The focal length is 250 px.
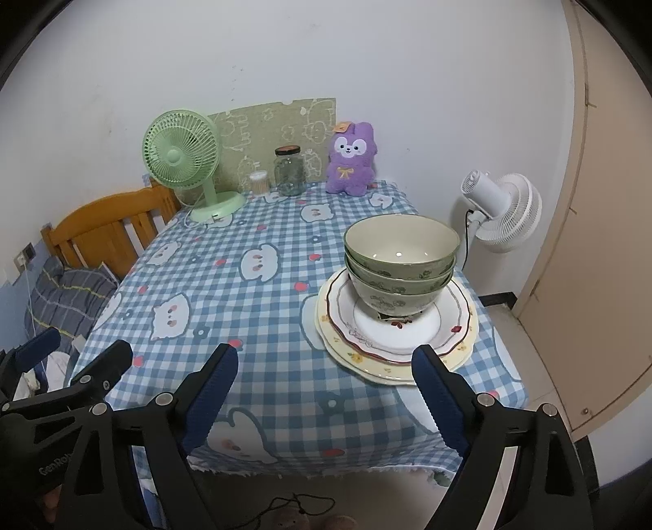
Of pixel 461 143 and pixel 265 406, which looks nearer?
pixel 265 406

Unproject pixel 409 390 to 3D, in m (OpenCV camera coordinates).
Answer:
(0.096, 0.125, 0.253)

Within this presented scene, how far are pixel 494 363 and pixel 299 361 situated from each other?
0.25 m

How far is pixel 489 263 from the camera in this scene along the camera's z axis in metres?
1.05

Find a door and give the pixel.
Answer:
[603,245]

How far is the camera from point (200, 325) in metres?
0.35

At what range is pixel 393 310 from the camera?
25.6 cm

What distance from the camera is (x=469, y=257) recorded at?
1.02 metres

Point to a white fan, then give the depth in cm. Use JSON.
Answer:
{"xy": [505, 212], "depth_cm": 60.9}

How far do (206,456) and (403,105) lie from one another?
3.045ft

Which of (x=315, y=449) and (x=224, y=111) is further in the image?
(x=224, y=111)

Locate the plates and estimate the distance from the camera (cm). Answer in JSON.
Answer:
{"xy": [395, 334], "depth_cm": 28.6}

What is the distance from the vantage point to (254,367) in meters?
0.29

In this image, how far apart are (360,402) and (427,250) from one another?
19.2 centimetres

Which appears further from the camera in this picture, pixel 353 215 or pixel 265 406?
pixel 353 215

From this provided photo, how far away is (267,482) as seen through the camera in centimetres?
67.4

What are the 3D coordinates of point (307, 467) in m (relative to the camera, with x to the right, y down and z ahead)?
(-0.022, 0.248, 0.265)

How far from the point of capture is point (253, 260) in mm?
462

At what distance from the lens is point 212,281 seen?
1.389 feet

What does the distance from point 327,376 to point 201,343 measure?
18.5 centimetres
